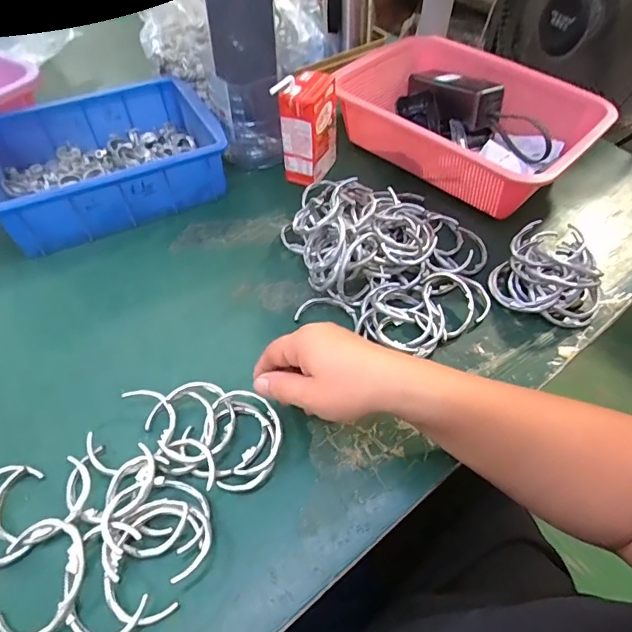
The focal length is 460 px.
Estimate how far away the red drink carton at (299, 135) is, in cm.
52.8
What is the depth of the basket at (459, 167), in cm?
56.7
